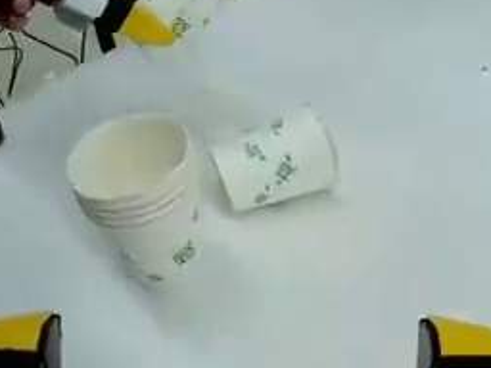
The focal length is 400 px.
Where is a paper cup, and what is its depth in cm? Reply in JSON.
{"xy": [282, 160], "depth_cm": 28.5}
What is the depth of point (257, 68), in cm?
51.0
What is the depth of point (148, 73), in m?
0.528
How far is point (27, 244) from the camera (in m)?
0.303
